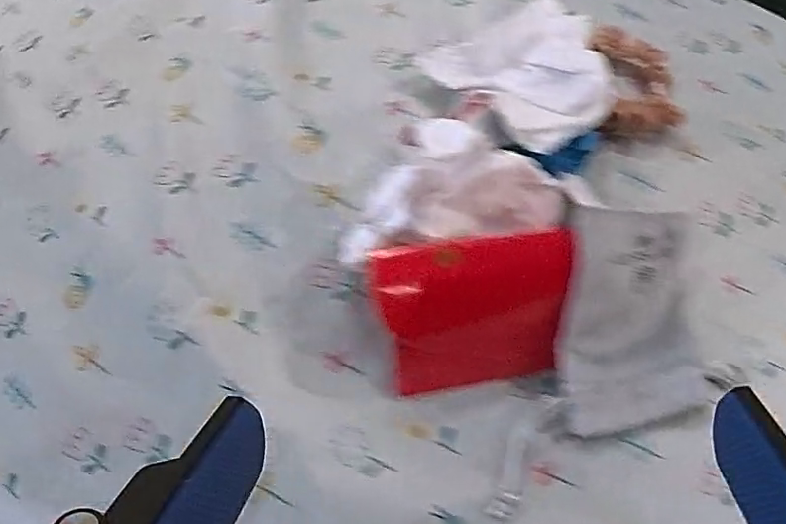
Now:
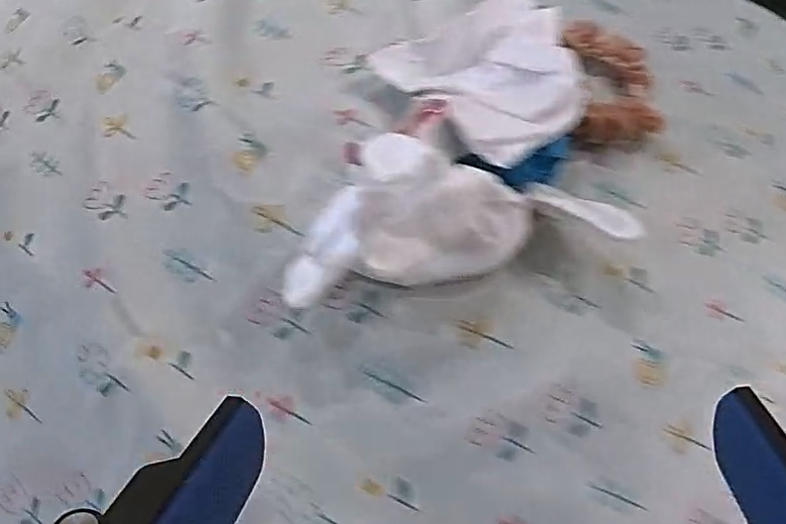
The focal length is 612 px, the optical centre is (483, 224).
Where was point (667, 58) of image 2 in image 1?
[686, 61]
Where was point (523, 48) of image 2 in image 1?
[556, 51]
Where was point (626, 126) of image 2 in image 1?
[650, 120]
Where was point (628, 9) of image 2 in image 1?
[651, 16]
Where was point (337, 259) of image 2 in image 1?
[390, 230]
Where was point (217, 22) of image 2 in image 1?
[275, 22]
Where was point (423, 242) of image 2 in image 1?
[468, 216]
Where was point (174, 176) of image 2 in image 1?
[240, 157]
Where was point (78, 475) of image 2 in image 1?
[145, 422]
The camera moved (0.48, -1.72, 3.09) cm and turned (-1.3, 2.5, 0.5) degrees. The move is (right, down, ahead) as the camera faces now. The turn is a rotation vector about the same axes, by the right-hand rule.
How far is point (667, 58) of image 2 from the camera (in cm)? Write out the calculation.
Match in image 1: (686, 61)
Lens distortion: too large to triangulate
Estimated depth ≈ 34.2 cm
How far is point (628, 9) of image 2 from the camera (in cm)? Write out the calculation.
Match in image 1: (651, 16)
Lens distortion: too large to triangulate
Estimated depth ≈ 35.7 cm
